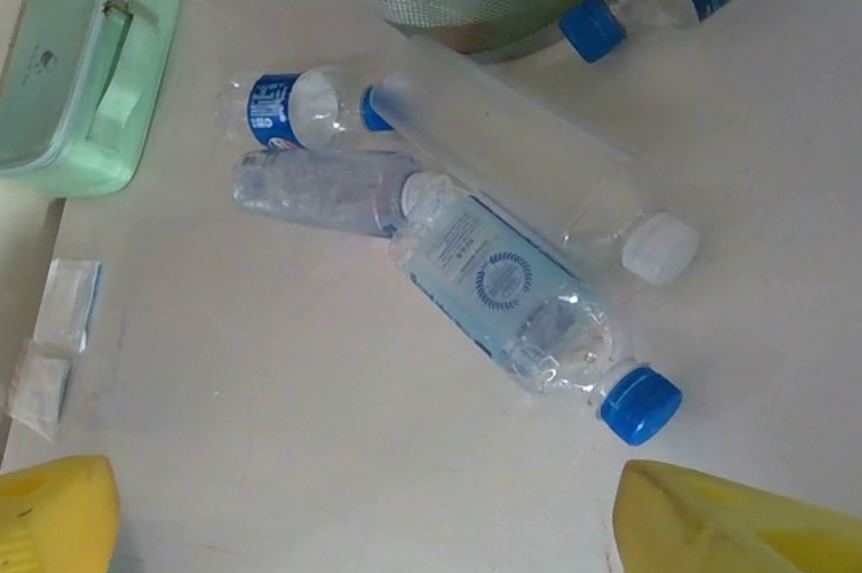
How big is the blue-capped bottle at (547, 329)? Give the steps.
True span: about 17.4 cm
Opposite edges: (404, 207), (660, 426)
Span in pixels = sqrt((660 - 404)^2 + (426 - 207)^2) = 337 px
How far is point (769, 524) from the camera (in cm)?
7.1
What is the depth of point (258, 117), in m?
0.460
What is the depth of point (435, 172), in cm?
36.4
